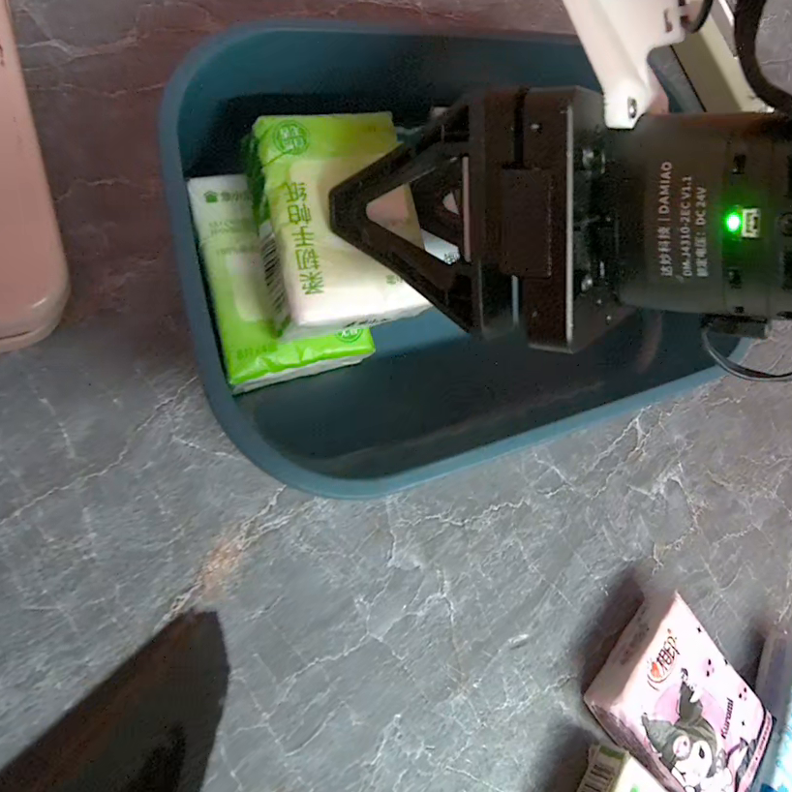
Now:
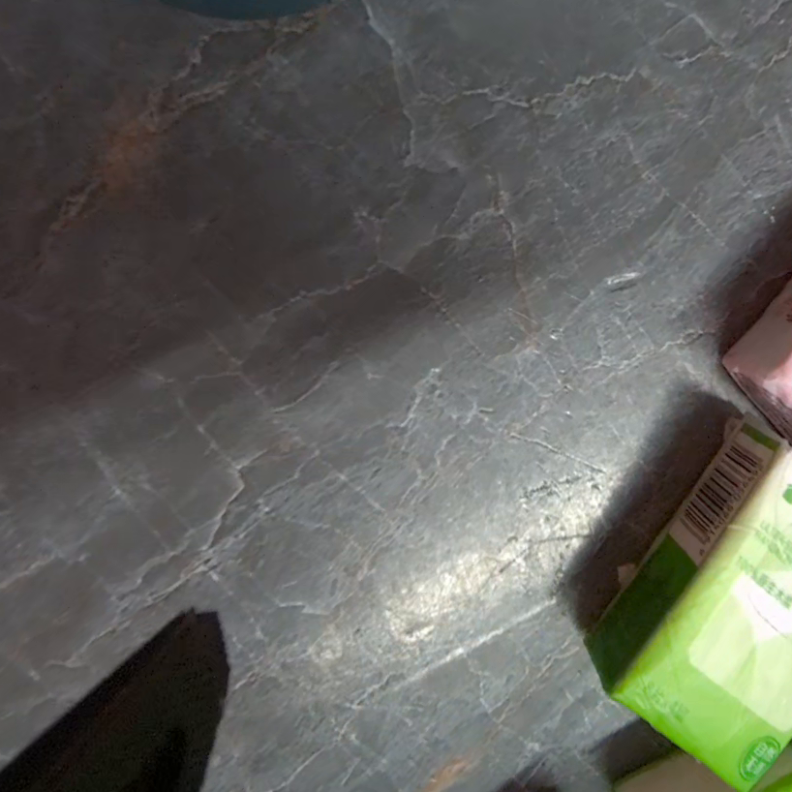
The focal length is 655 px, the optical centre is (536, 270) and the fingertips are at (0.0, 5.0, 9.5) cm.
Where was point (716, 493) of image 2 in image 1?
out of view
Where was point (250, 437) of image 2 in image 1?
[266, 779]
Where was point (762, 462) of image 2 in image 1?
[614, 770]
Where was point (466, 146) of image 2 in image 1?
[425, 551]
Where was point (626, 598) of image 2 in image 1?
out of view
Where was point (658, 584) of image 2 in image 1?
out of view
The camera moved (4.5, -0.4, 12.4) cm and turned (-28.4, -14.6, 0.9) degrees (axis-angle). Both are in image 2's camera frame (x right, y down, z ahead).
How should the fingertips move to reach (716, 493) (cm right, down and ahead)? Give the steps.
In image 1: out of view, so can't triangulate
Estimated depth ~ 17.1 cm
Right of the camera ~ 4.7 cm
Down from the camera ~ 5.5 cm
Offset = (right, down, depth) - fingertips = (4.7, 5.5, 17.1) - (0.0, 5.0, 9.5) = (4.7, 0.5, 7.6) cm
Between the fingers? no
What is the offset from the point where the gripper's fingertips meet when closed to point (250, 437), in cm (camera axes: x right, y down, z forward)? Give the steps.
In image 1: (266, 779)
Lens distortion: small
Without the rotation = (266, 779) rotated by (28.4, 14.6, -0.9) degrees = (485, 366)
Disparity in x = 485 - 250 = 235 px
Pixels from centre = 485 - 536 = -51 px
Depth = (focal length * move right - pixels from centre * move ahead) / disparity = (655 * 4.5 - (-51) * 12.4) / 235 = (2947.5 - (-632.4)) / 235 = 3579.9 / 235 = 15.2 cm
Right of the camera ~ -6.6 cm
Down from the camera ~ 3.6 cm
Offset = (right, down, depth) - fingertips = (-6.6, 3.6, 15.2) - (0.0, 5.0, 9.5) = (-6.6, -1.4, 5.7) cm
Between the fingers? no
